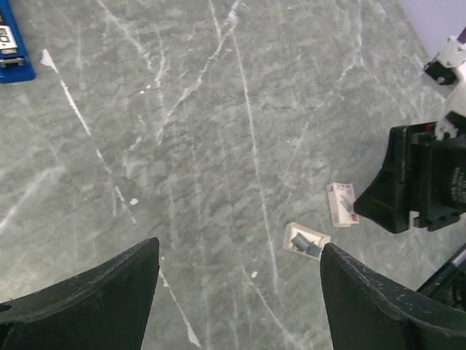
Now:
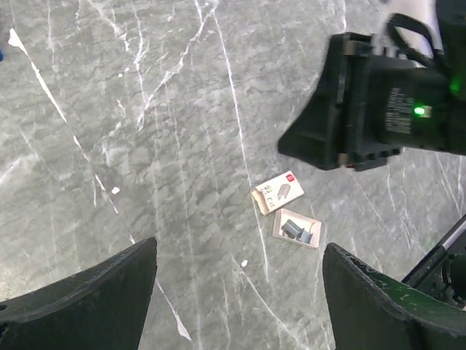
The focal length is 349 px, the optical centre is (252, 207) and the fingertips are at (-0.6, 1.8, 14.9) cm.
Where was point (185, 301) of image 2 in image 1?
[196, 309]
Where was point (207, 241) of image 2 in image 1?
[219, 252]
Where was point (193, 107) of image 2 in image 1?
[209, 123]
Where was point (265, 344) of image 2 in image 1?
out of view
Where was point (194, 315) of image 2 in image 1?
[204, 323]
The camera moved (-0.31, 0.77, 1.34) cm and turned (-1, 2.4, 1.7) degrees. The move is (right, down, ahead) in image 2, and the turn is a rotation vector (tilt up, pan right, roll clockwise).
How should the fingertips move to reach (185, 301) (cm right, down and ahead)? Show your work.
Same point in image 1: (196, 309)
Lens distortion: small
Corrected for the turn = (196, 309) rotated by (1, -2.4, -1.7) degrees = (184, 305)
Shift in y = 305 - 301 = 4 px, too small to triangulate
Estimated depth ≈ 31.8 cm
Right of the camera = (x - centre x) · depth / focal length = (185 - 252) · 31.8 / 349 = -6.1 cm
Down from the camera = (y - centre y) · depth / focal length = (301 - 207) · 31.8 / 349 = 8.6 cm
Offset = (right, down, depth) - fingertips = (-6.1, 8.6, 31.8) - (-0.6, 1.8, 14.9) = (-5.5, 6.8, 16.9) cm
Between the fingers? no
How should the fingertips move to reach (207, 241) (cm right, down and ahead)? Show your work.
Same point in image 1: (219, 252)
Lens distortion: small
Corrected for the turn = (219, 252) rotated by (1, -2.4, -1.7) degrees = (206, 247)
Shift in y = 247 - 241 = 6 px, too small to triangulate
Estimated depth ≈ 34.3 cm
Right of the camera = (x - centre x) · depth / focal length = (207 - 252) · 34.3 / 349 = -4.4 cm
Down from the camera = (y - centre y) · depth / focal length = (241 - 207) · 34.3 / 349 = 3.3 cm
Offset = (right, down, depth) - fingertips = (-4.4, 3.3, 34.3) - (-0.6, 1.8, 14.9) = (-3.8, 1.5, 19.4) cm
Between the fingers? no
